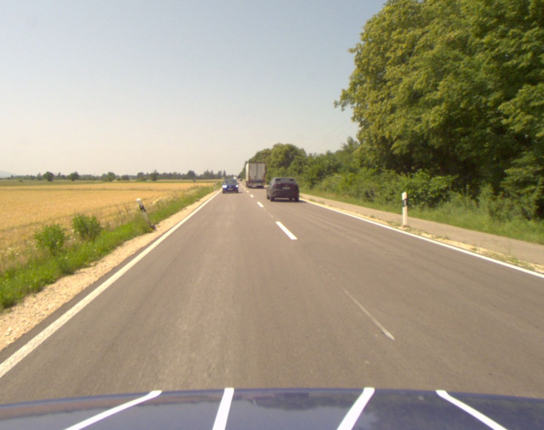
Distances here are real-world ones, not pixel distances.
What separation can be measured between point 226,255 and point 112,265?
2.42m

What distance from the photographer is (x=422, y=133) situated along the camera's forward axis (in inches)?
900

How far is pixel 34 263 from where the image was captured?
828cm

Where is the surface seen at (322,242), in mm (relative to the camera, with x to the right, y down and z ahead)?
(1198, 671, 10723)

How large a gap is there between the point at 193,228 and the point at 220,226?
0.97 metres

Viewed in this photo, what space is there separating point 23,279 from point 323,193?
36.0 meters

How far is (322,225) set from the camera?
14.7 m

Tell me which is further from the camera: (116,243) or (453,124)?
(453,124)

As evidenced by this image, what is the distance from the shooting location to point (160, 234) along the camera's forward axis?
12884mm

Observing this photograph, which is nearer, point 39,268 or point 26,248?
point 39,268

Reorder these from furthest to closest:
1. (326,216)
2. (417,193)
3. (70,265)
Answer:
(417,193) → (326,216) → (70,265)

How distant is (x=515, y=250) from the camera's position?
11618 millimetres

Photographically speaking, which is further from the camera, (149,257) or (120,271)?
(149,257)

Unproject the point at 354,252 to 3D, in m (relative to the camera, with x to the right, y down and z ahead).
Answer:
(1.75, 0.80, 9.49)

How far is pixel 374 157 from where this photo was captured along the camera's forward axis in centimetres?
3000

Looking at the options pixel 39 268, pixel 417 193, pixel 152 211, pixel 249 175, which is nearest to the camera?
pixel 39 268

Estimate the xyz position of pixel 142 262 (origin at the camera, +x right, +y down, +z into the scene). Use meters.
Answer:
(-2.71, 0.96, 8.38)

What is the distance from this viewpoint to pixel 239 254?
9.12m

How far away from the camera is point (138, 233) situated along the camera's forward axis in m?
12.5

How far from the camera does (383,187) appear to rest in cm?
2874

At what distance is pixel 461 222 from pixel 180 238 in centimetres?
1198

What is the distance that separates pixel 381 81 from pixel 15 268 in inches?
1229

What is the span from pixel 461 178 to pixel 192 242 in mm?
21563
